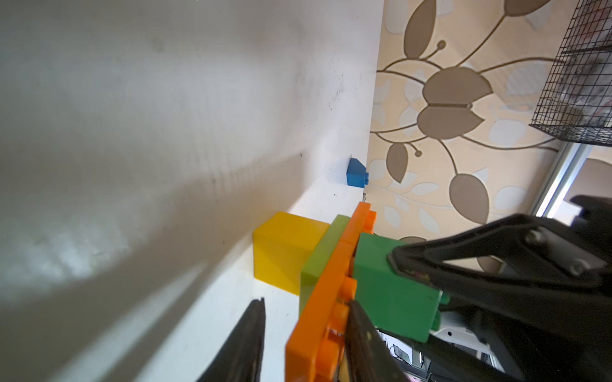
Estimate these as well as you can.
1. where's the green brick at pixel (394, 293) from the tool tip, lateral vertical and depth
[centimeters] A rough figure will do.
right by 4, up by 0, forward by 1
